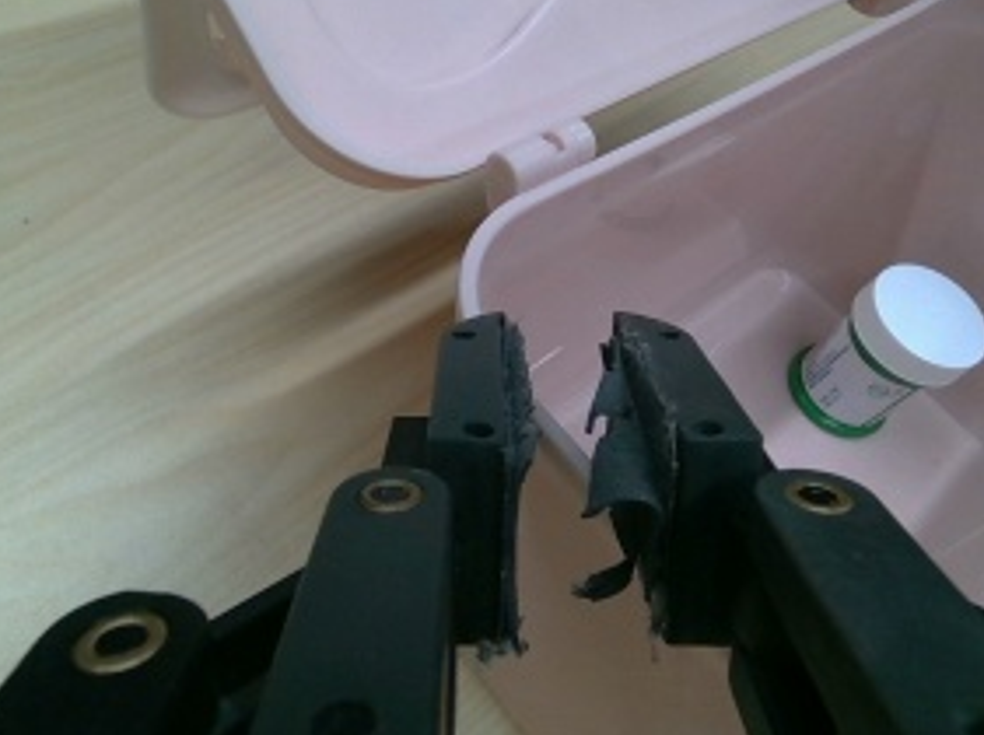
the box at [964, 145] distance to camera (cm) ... 24.3
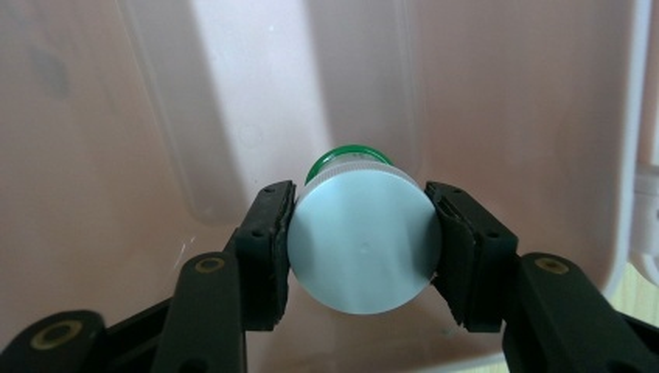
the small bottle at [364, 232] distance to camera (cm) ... 7.9
